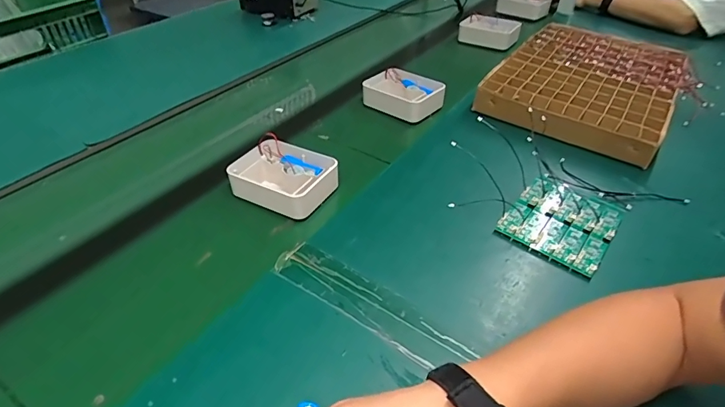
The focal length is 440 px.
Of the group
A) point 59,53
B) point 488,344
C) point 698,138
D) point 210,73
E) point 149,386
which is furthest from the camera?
point 59,53

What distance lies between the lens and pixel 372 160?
0.673 metres

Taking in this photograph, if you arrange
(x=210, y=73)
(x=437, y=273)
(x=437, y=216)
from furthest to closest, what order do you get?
1. (x=210, y=73)
2. (x=437, y=216)
3. (x=437, y=273)

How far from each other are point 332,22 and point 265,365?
2.979 feet

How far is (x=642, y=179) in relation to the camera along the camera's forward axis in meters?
0.618

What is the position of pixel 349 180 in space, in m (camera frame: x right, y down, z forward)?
(-0.019, -0.035, 0.644)

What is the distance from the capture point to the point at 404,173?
0.613m

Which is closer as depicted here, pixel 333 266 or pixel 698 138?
pixel 333 266

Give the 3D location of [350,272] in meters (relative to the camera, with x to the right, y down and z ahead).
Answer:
(-0.013, 0.077, 0.487)

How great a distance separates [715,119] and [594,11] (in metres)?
0.562

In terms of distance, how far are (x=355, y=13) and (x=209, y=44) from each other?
1.173ft

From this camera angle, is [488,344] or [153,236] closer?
[488,344]

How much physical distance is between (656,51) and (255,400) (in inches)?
37.77

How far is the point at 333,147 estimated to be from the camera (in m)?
0.696

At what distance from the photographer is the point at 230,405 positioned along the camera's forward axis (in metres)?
0.371

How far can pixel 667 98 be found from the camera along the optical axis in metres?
0.731

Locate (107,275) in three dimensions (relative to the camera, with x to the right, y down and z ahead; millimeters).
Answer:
(-280, 79, 477)

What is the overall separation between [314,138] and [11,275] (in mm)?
434

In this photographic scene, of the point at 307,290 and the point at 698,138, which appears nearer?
the point at 307,290

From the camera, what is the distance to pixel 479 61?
1.010 m

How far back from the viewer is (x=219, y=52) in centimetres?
96.2

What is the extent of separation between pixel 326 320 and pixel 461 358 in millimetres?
136

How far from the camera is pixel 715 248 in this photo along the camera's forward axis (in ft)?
1.763
